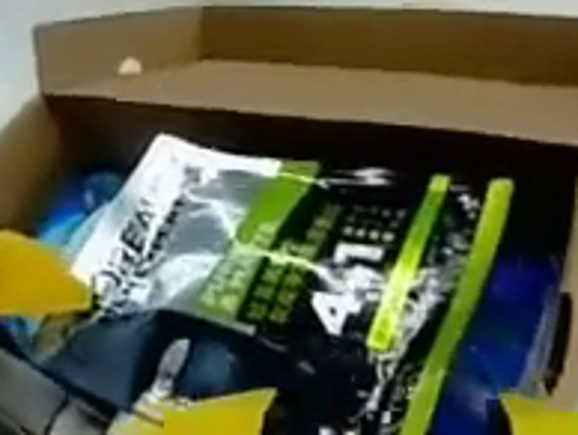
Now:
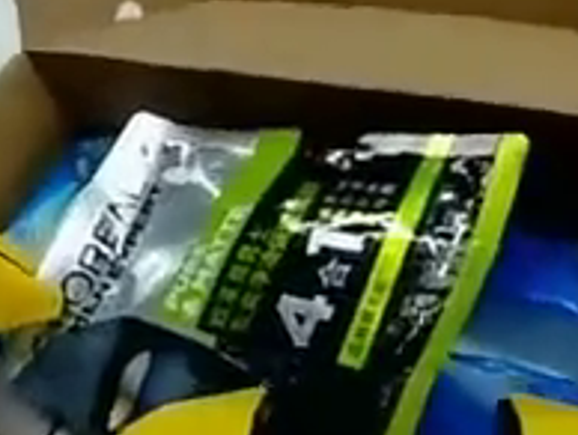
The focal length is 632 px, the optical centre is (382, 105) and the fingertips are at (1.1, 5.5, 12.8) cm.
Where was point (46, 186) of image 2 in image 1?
[55, 213]
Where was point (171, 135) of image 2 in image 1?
[194, 157]
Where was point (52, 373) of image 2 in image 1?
[83, 358]
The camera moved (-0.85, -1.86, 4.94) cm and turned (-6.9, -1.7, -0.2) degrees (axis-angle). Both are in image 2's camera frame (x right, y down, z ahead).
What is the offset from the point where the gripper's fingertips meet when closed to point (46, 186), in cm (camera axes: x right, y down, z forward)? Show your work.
In image 1: (55, 213)
Lens distortion: too large to triangulate
Depth ≈ 27.7 cm
Right of the camera ≈ -16.5 cm
Down from the camera ≈ 4.0 cm
Offset = (right, down, depth) - fingertips = (-16.5, 4.0, 27.7) - (1.1, 5.5, 12.8) = (-17.6, -1.5, 14.9) cm
Is that point where the fingertips would close? no
